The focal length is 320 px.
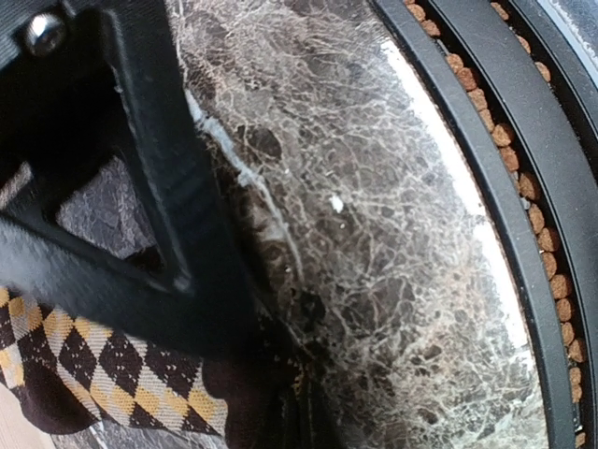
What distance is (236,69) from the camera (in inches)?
4.29

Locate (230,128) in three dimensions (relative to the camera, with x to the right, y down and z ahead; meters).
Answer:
(-0.022, -0.034, 0.109)

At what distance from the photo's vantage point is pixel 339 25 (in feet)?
0.318

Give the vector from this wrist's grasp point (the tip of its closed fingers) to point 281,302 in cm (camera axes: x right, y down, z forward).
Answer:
(-0.6, -2.9, 0.8)

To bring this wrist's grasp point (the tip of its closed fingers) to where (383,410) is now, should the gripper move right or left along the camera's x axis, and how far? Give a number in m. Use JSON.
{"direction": "right", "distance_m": 0.027}

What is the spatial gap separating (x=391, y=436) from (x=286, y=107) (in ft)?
0.379

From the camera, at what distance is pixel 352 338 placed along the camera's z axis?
9.3 cm

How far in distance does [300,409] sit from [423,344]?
0.134ft

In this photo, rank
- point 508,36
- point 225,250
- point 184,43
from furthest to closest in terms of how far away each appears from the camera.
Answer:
point 184,43, point 508,36, point 225,250

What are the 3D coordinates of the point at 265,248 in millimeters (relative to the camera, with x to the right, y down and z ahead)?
(-8, 7, 103)

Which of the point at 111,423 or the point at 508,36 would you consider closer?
the point at 508,36

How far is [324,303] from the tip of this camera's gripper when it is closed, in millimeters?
31

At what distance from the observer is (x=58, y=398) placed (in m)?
0.117

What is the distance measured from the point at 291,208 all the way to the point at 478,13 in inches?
3.77

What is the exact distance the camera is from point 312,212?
3.87 inches

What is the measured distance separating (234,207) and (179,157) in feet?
0.193

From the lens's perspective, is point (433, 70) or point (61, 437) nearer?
point (433, 70)

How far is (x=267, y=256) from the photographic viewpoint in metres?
0.103

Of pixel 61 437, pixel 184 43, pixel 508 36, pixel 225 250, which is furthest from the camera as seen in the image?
pixel 61 437

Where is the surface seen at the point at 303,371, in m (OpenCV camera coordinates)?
(0.004, 0.045, 0.093)

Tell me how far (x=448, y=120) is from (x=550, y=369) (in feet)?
0.283

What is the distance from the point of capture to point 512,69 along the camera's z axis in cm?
7.8

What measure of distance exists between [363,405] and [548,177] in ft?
0.303

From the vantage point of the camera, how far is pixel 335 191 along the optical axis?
96mm

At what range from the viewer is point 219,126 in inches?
4.34

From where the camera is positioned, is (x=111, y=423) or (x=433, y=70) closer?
(x=433, y=70)

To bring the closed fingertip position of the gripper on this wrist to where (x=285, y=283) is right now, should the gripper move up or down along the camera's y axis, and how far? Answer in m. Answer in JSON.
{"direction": "up", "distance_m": 0.036}
